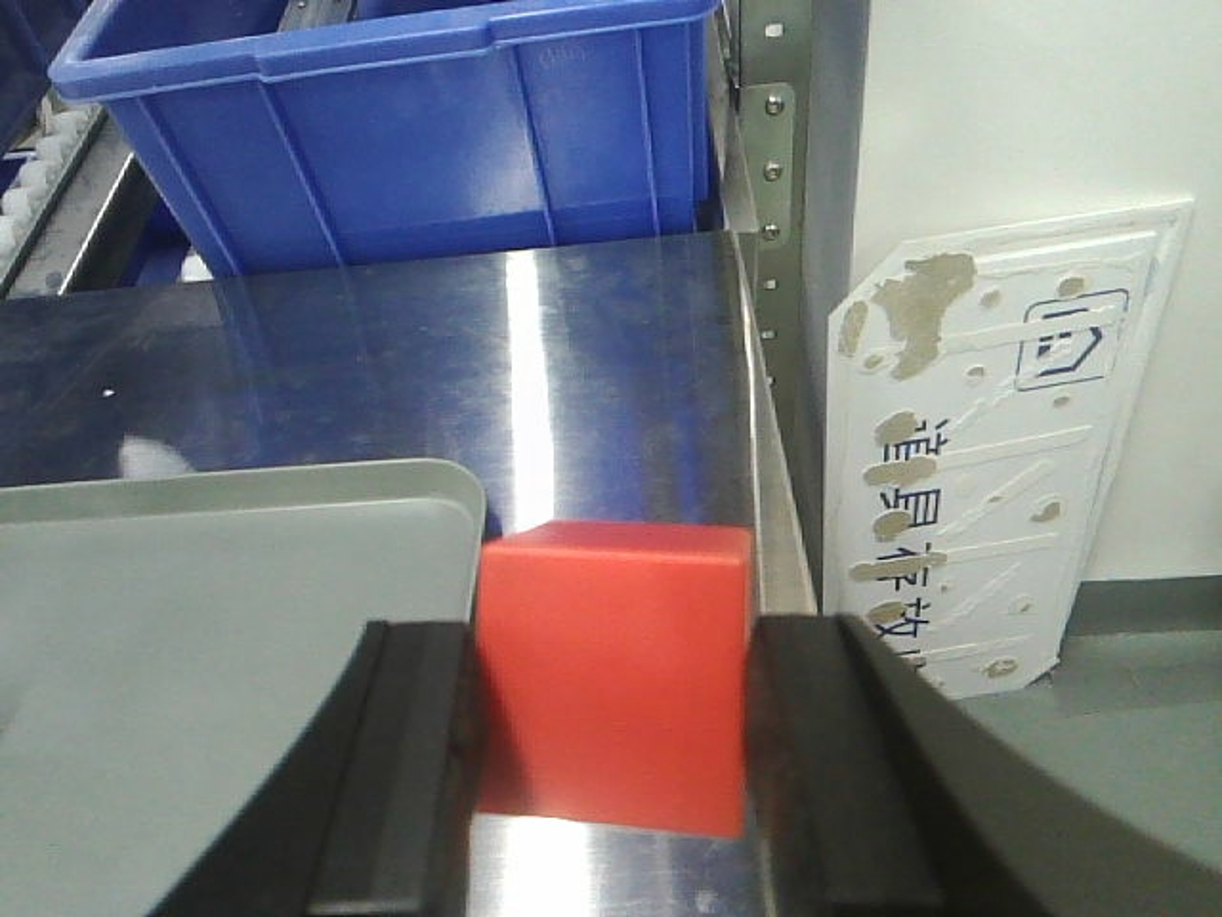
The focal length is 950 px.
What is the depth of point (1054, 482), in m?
1.02
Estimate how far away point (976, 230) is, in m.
0.82
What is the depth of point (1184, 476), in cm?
106.2
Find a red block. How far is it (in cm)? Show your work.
Position in the image: (608, 621)
Edges: (483, 671), (743, 682)
Span in the image = sqrt((743 - 483)**2 + (682 - 671)**2) = 260 px
True span ~ 3.1 cm
Distance from the camera = focal length * true span / span in the image = 950 * 3.1 / 260 = 11.3 cm
